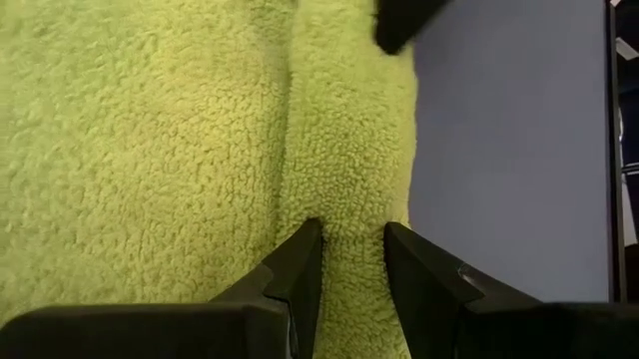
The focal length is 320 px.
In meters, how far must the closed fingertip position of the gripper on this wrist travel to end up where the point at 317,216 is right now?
0.014

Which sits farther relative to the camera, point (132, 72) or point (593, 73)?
point (593, 73)

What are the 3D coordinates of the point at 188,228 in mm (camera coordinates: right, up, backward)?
(-44, -15, -105)

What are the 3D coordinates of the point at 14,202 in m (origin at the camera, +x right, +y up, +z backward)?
(-0.087, -0.006, -0.090)

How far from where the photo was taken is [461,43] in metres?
0.178

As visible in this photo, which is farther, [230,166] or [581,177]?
[581,177]

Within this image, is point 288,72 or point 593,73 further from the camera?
point 593,73

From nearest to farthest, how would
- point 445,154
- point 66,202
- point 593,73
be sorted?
point 66,202 → point 445,154 → point 593,73

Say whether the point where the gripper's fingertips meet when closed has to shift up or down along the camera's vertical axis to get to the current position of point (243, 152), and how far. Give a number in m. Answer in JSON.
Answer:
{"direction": "up", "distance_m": 0.030}

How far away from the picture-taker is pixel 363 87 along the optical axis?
11.5 cm

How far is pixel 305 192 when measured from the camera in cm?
11.1

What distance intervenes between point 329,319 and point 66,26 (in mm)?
126

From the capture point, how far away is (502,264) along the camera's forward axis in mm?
155

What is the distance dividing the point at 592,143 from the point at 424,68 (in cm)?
14.6

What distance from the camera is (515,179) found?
0.569 feet

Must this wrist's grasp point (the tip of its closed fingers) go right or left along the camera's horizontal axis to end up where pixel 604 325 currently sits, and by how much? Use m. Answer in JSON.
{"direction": "right", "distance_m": 0.021}

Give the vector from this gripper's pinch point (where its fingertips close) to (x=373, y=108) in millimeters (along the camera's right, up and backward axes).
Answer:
(8, 45, -4)

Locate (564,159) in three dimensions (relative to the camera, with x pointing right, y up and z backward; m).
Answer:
(0.150, 0.015, -0.198)

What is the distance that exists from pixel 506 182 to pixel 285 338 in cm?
15.7

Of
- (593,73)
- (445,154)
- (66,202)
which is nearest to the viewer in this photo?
(66,202)

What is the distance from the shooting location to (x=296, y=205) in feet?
0.362

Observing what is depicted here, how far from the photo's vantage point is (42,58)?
0.099 metres

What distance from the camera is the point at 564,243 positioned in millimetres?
180

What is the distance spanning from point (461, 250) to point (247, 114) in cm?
11.0

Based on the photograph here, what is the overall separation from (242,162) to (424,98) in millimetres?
95

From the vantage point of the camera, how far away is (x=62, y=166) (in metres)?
0.097
